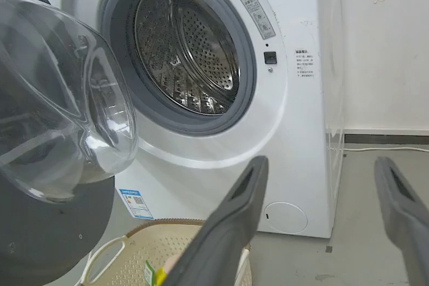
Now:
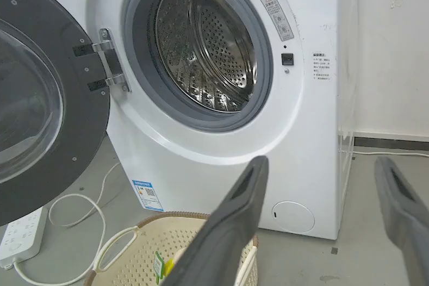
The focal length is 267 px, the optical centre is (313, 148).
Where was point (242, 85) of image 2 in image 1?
[229, 87]
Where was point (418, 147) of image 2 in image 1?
[409, 141]
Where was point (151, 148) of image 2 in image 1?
[137, 155]
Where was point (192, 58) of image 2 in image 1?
[176, 62]
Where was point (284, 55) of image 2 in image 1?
[266, 54]
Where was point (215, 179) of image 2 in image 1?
[204, 184]
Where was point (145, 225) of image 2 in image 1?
[134, 234]
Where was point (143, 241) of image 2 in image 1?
[133, 250]
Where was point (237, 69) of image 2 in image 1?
[222, 71]
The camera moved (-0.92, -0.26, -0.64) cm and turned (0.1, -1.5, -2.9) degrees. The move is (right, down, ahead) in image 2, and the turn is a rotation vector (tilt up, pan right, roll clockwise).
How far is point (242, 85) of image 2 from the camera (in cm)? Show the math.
Same point in image 1: (229, 87)
Lens distortion: small
Without the rotation = (229, 87) rotated by (-0.1, 1.5, 2.9) degrees = (240, 84)
Shift in x = 240 − 242 = -2 px, too small to triangulate
Depth ≈ 95.1 cm
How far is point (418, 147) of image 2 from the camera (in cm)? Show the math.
Same point in image 1: (409, 141)
Lens distortion: small
Without the rotation = (409, 141) rotated by (-0.1, 1.5, 2.9) degrees = (417, 146)
Shift in x = 417 − 418 = -1 px, too small to triangulate
Depth ≈ 106.7 cm
